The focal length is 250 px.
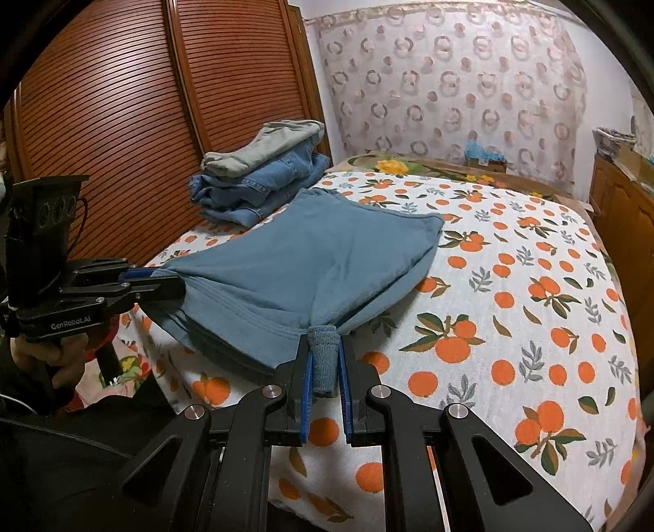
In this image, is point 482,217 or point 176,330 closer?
point 176,330

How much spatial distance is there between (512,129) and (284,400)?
2.185 meters

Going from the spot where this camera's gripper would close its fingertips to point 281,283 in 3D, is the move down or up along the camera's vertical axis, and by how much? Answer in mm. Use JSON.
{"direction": "up", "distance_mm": 34}

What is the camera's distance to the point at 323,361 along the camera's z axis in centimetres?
10.6

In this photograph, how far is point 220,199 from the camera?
1.235ft

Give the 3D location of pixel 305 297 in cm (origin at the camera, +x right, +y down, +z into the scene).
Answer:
(-1.5, 1.3, 20.4)

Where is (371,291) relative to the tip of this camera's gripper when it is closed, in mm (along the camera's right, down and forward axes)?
(34, -29, 57)

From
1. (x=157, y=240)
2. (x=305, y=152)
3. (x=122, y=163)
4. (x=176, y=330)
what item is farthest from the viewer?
(x=157, y=240)

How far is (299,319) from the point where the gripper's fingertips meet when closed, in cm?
5.7

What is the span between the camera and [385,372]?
16.8cm

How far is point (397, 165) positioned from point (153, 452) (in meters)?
1.471

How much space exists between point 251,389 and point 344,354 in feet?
0.359

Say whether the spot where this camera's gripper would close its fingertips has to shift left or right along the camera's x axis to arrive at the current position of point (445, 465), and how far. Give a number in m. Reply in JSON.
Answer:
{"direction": "right", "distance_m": 0.034}

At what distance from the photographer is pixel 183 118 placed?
0.722 meters

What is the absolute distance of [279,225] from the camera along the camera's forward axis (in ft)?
1.019

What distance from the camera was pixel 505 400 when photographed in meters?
0.124

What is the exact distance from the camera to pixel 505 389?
13.1cm

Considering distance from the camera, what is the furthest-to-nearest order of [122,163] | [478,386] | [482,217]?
[122,163], [482,217], [478,386]

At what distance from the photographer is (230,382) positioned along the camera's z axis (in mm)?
183

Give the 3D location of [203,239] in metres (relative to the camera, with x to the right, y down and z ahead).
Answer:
(-0.204, -0.070, 0.394)

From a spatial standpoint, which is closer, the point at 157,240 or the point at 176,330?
the point at 176,330

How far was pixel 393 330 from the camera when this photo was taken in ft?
0.633

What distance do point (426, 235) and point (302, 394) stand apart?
24.3 centimetres

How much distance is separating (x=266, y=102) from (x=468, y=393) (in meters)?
1.303

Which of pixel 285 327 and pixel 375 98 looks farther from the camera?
pixel 375 98

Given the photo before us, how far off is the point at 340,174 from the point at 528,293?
420 millimetres

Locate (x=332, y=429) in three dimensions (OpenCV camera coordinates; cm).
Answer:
(0.6, 9.3, 14.1)
